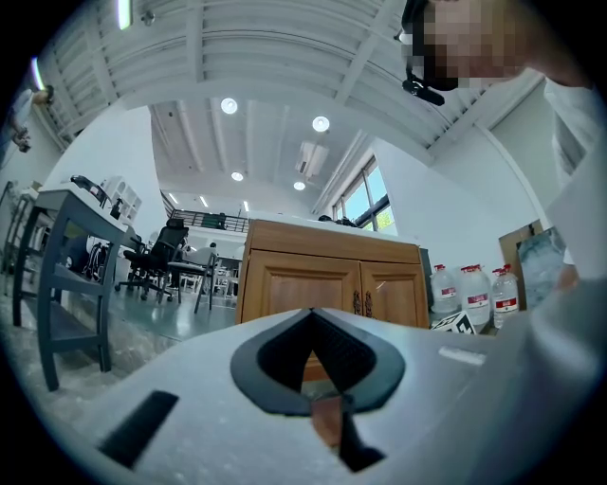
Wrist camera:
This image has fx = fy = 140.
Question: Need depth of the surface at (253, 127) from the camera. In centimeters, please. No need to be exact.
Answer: Approximately 456 centimeters.

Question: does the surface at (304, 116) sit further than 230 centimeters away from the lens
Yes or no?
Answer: yes

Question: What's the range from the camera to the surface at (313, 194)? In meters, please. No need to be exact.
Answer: Estimated at 7.65 meters.

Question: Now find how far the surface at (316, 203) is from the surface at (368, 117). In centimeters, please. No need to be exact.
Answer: Looks like 563 centimeters.

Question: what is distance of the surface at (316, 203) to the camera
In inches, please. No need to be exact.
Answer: It's about 281 inches away.

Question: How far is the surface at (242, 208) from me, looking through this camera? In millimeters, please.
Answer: The camera is 7146 millimeters from the surface at (242, 208).

